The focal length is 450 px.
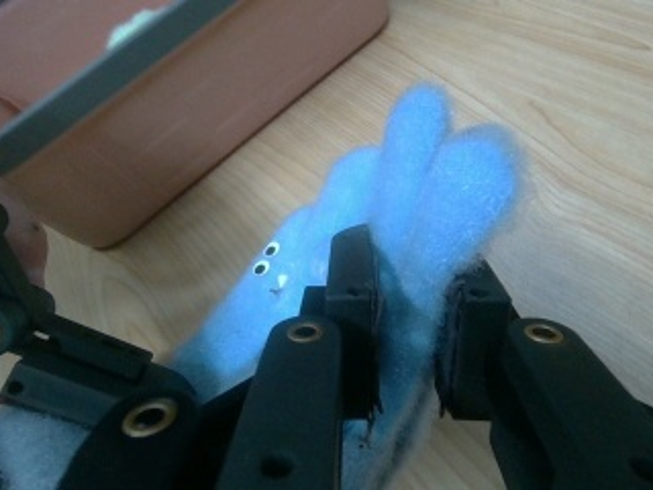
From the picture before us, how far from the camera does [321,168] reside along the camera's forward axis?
24.3 cm

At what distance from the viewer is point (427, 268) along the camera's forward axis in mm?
79

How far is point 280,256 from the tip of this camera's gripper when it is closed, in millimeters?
36

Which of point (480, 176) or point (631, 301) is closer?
point (480, 176)

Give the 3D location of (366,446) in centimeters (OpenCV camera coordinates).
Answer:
(0.8, 3.8, 8.3)

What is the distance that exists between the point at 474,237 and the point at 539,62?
0.648 ft

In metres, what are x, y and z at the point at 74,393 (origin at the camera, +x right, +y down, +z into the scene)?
(-0.044, 0.026, 0.081)

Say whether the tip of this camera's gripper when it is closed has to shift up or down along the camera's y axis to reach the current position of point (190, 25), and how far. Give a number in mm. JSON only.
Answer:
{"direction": "up", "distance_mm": 108}

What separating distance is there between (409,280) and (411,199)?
0.055ft

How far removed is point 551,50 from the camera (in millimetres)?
229

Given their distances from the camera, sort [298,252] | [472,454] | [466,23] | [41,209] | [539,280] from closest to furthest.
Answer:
[298,252] → [472,454] → [539,280] → [41,209] → [466,23]

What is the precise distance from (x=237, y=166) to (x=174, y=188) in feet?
0.127

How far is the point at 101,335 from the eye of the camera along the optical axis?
9.2cm

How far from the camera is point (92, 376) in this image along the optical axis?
86 millimetres

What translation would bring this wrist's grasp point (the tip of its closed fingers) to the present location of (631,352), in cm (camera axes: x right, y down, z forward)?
(9.1, 3.1, 3.7)

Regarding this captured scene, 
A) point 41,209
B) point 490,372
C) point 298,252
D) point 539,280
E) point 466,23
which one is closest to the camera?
point 490,372

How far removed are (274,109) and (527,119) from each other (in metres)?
0.145

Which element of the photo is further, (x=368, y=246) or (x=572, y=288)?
(x=572, y=288)

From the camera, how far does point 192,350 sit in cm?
11.8

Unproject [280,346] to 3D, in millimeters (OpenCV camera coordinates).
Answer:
(-7, 15, 66)

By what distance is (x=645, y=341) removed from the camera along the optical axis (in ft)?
0.486

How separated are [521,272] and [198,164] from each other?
0.186 metres

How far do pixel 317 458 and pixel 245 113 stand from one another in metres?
0.241

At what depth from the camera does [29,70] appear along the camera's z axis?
1.124ft

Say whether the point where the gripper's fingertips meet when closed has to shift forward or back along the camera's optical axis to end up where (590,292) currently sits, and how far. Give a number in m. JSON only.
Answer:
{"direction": "forward", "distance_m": 0.051}

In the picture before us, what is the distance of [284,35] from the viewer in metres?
0.245

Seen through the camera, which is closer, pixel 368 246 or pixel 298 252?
pixel 368 246
